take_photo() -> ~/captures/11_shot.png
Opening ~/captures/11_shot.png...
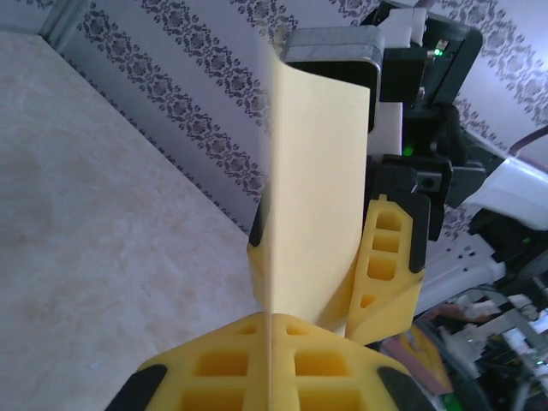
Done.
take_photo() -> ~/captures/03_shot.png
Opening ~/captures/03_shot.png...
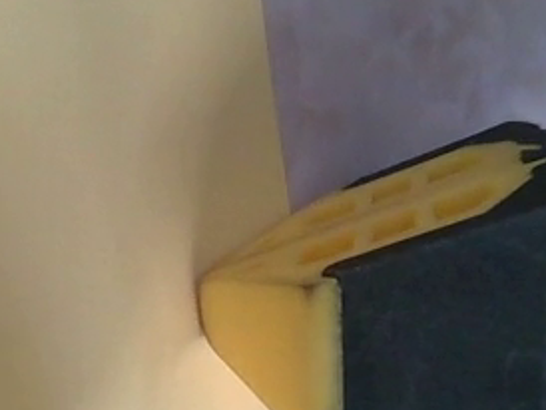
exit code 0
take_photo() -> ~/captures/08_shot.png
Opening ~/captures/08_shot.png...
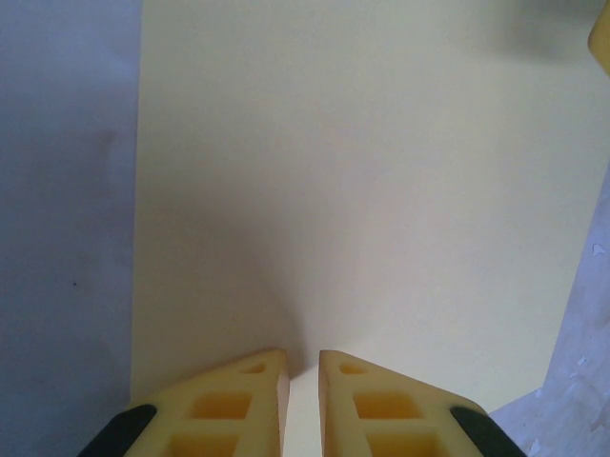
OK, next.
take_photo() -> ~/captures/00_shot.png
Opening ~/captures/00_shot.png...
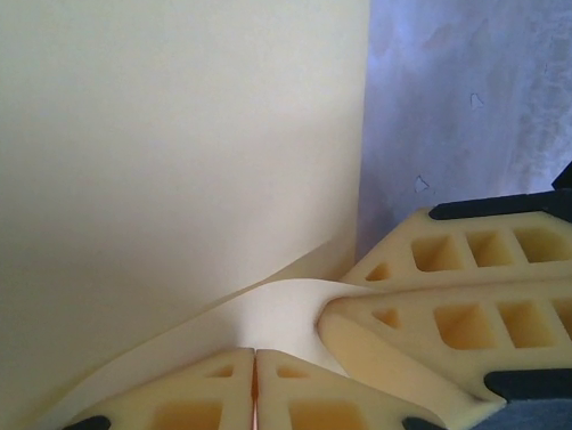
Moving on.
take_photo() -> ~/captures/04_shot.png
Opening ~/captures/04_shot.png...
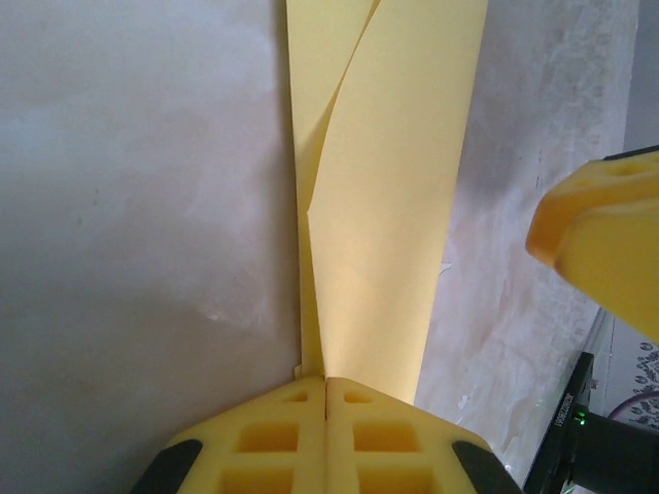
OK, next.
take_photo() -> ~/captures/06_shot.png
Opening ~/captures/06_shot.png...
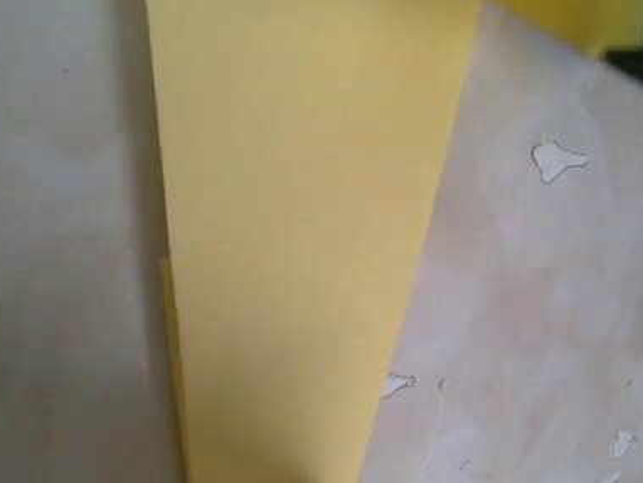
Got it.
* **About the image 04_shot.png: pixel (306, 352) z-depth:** 9.1 cm
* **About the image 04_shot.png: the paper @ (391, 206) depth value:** 10.4 cm
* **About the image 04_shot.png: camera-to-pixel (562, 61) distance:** 22.2 cm
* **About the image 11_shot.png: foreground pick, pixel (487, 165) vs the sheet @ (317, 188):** The sheet @ (317, 188)
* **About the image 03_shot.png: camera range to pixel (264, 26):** 16.0 cm
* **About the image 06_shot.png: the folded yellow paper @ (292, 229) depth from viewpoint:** 8.2 cm
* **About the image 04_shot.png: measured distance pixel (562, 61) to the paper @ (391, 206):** 19.0 cm
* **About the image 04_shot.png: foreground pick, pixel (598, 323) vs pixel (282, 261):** Pixel (282, 261)
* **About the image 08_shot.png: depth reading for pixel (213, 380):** 7.5 cm
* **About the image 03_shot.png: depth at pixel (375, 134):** 18.3 cm
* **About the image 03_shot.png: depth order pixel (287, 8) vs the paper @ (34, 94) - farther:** Pixel (287, 8)
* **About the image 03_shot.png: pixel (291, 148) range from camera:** 16.7 cm
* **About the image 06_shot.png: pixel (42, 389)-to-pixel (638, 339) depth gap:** 7.8 cm
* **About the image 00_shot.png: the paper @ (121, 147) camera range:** 6.4 cm
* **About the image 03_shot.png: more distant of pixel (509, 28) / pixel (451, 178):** Pixel (509, 28)
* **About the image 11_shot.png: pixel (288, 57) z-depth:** 13.9 cm
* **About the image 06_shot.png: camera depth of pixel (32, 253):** 6.5 cm
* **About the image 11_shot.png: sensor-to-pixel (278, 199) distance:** 10.0 cm
